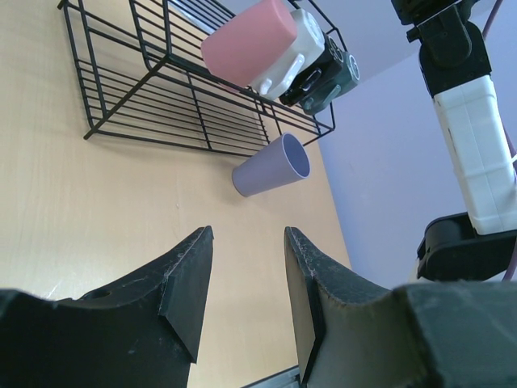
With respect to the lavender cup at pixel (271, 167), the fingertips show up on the left side of the frame.
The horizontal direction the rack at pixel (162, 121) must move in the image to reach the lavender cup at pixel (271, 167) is right.
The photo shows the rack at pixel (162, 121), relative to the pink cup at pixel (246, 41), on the left.
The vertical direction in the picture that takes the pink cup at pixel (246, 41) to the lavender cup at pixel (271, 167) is down.
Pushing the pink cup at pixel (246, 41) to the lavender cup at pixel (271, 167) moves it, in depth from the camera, farther
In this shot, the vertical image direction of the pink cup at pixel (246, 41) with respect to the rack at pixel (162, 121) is up.
